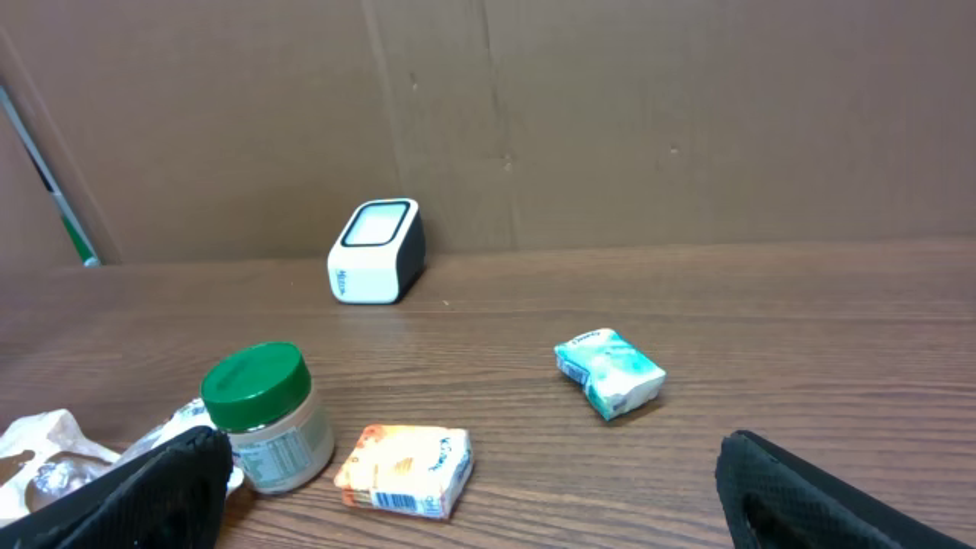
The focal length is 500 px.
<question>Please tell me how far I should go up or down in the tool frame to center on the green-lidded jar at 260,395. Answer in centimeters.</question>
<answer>Move the gripper 12.5 cm down.</answer>
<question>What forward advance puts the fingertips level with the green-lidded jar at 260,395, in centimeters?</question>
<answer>17.3 cm more.</answer>
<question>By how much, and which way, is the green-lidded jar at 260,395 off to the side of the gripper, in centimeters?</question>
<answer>It's 13.9 cm left.</answer>
